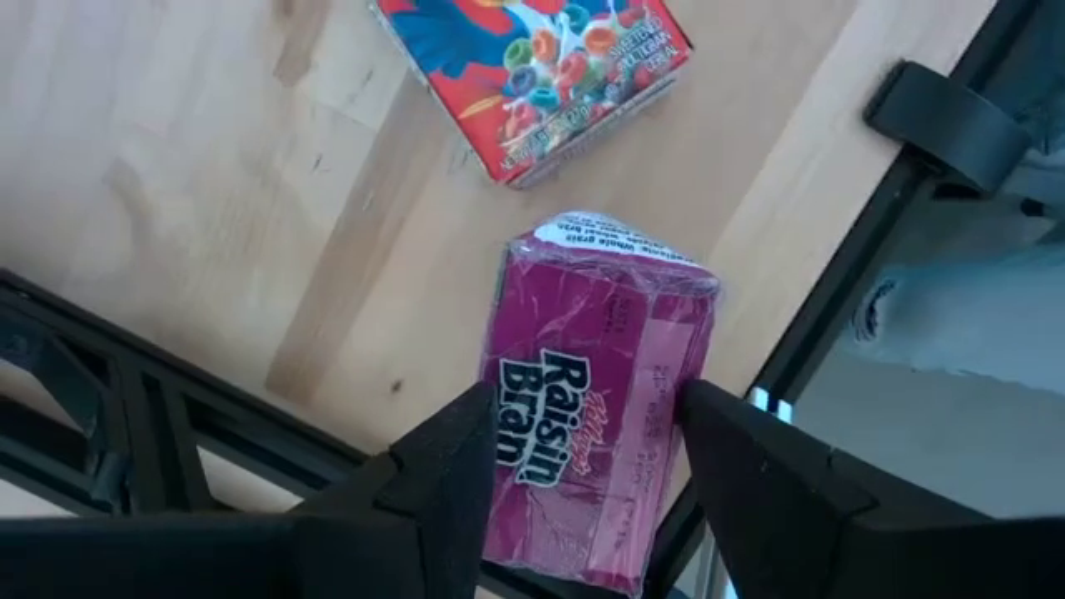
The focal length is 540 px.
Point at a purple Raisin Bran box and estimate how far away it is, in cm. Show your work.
Pixel: (603, 316)
Edge pixels: (479, 372), (672, 419)
Span in the image = √((672 − 479)² + (419 − 372)²) = 199 px
Actual span ≈ 3.9 cm
Distance = focal length × actual span ÷ span in the image = 540 × 3.9 ÷ 199 = 10.6 cm
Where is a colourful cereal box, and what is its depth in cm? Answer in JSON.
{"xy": [533, 69], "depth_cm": 16.7}
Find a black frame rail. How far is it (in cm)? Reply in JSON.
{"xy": [100, 383], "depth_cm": 20.7}
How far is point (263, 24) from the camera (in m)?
0.210
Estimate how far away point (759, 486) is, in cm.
7.6
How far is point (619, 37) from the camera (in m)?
0.163
